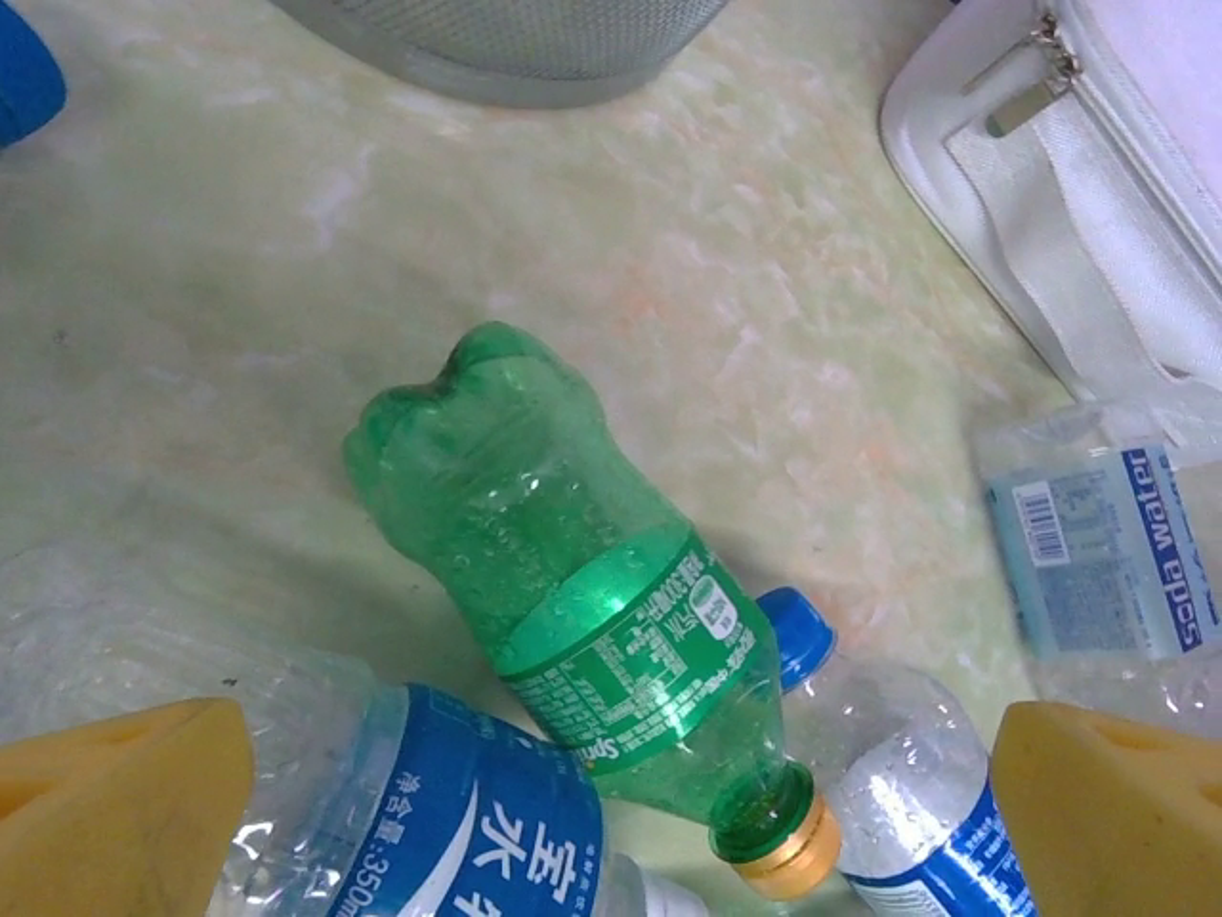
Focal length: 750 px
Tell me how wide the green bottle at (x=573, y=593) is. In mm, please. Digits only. 56
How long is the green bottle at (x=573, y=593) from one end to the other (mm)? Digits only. 141
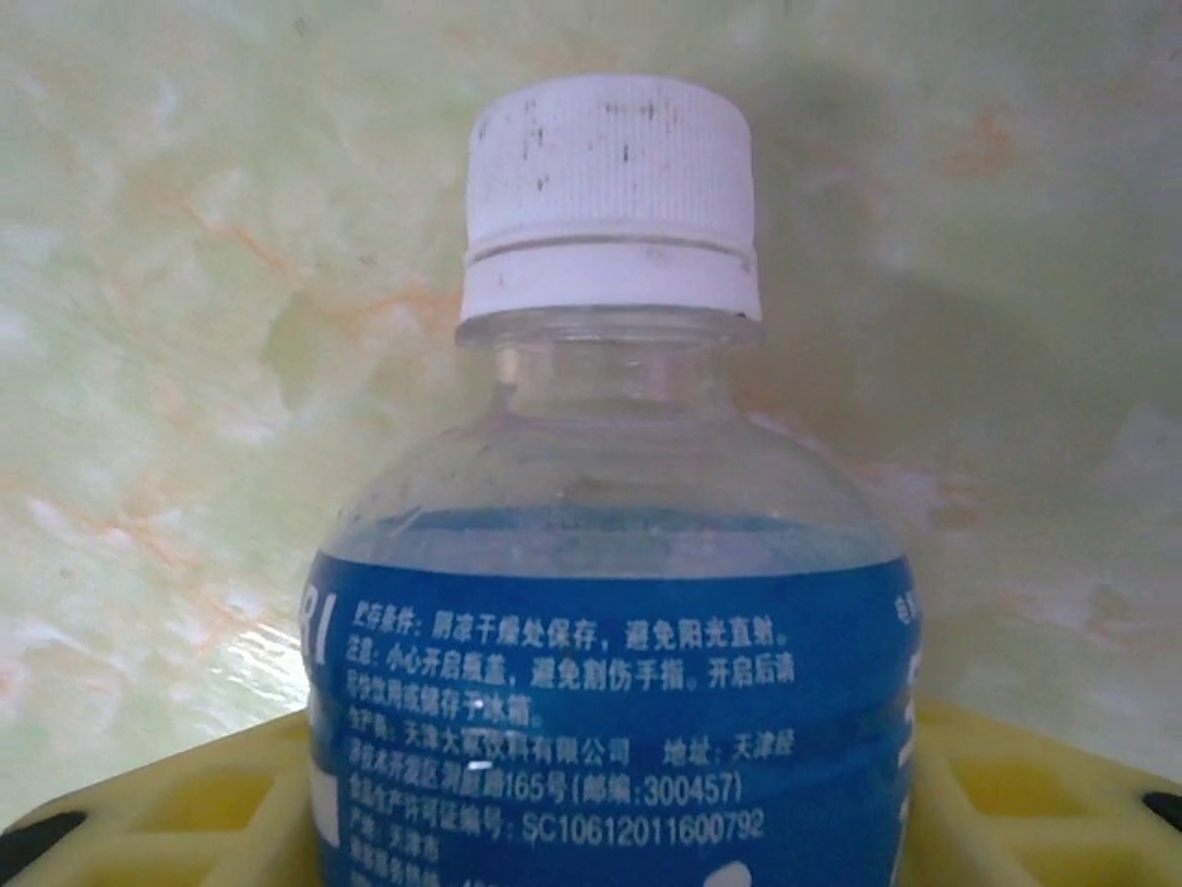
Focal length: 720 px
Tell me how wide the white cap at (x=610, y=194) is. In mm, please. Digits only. 34
